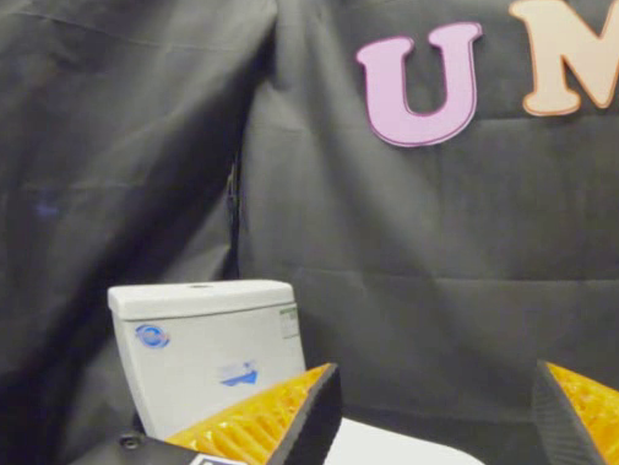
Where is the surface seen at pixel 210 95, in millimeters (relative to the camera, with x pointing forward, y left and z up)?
(895, 259, 359)

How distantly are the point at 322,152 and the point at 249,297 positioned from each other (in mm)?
425

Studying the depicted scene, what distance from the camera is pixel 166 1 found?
80.0 cm

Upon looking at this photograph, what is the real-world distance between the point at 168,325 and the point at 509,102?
2.509 feet

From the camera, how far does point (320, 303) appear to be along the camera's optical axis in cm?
92.7

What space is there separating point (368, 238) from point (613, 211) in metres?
0.509

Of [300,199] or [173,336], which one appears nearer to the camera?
[173,336]

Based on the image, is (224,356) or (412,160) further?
(412,160)

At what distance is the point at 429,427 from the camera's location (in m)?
0.799

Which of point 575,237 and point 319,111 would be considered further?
point 319,111

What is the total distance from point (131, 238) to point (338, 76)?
0.635 meters

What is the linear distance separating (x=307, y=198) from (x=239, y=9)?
0.618 meters

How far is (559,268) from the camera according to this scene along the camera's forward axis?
2.099ft

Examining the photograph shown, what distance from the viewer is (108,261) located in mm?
784

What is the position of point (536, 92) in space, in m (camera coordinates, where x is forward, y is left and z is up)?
(0.625, -0.410, 0.310)

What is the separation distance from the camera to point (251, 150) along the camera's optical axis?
100.4 cm

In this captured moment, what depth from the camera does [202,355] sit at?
0.645 m

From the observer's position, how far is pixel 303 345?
960 millimetres

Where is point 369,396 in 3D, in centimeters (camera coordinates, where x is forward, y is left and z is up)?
(87.2, -11.4, -44.4)

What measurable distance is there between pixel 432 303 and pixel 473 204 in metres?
0.249

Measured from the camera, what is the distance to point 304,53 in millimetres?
959
